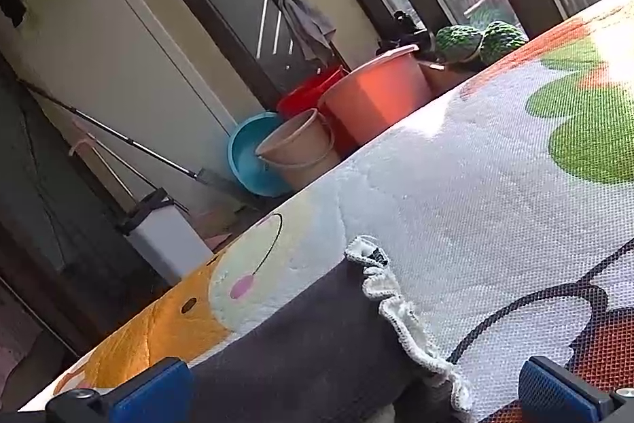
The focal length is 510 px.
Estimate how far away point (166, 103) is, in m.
2.05
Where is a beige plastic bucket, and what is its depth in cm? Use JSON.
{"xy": [300, 151], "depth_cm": 178.2}
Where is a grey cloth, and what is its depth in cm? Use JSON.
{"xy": [308, 22], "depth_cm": 202.9}
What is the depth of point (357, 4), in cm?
205.9
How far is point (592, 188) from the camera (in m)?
0.18
